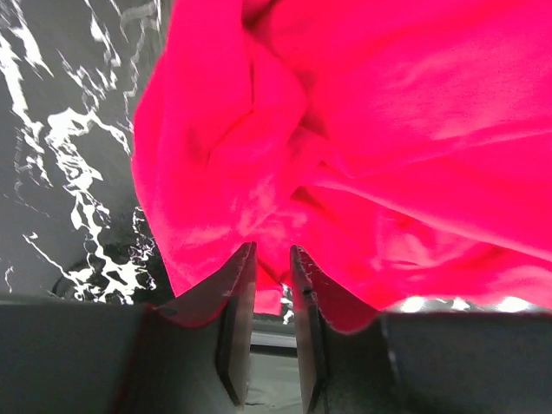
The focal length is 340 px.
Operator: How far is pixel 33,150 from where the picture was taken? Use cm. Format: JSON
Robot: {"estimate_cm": 20.0}
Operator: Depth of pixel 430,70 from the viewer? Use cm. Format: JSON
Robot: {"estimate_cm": 15.6}
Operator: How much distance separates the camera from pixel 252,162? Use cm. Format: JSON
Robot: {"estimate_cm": 14.8}
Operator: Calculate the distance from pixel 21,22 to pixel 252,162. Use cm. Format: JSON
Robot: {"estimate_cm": 13.2}
